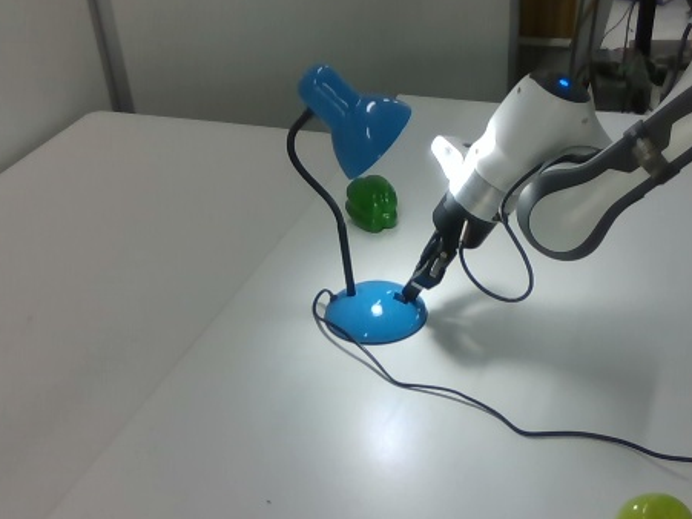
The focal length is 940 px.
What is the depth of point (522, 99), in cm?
102.4
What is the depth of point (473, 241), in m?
1.149
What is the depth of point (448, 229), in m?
1.141
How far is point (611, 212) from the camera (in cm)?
96.7
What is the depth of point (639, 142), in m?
0.928
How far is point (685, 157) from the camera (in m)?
0.924
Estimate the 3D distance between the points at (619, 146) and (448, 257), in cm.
28.7
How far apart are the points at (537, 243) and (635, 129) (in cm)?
15.5
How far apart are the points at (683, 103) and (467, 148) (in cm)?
29.8
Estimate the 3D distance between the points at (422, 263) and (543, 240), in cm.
24.2
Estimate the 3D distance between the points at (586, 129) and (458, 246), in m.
0.214
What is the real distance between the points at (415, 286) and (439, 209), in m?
0.126
